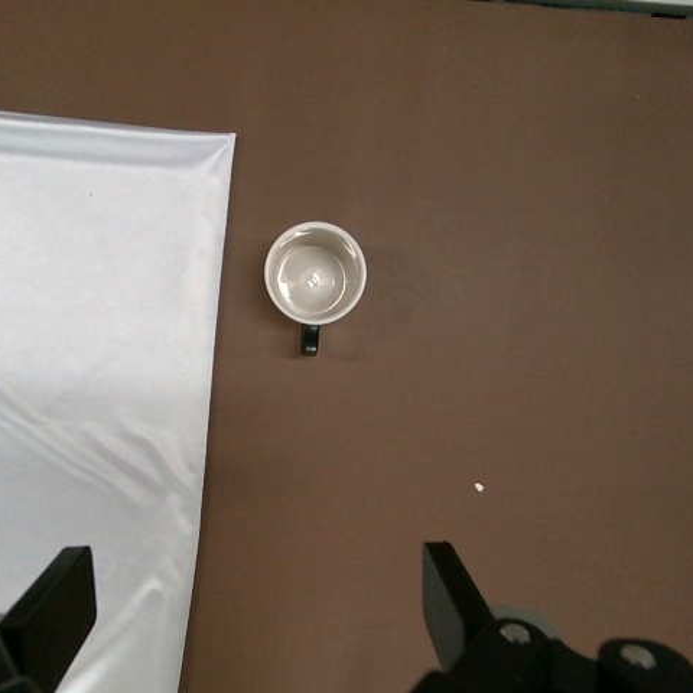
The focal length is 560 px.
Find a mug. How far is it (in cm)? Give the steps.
Location: (314, 266)
Edges: (283, 312), (347, 233)
Span in pixels = √((347 − 283)² + (312 − 233)²) = 102 px
Physical span ≈ 11.1 cm
Depth = focal length × physical span ÷ span in pixels = 560 × 11.1 ÷ 102 = 60.9 cm
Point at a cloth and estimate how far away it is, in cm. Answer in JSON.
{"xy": [28, 263], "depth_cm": 61.8}
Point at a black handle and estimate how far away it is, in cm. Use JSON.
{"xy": [311, 331], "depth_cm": 61.9}
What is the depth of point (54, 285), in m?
0.620
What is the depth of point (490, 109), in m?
0.628
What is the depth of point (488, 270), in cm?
62.7
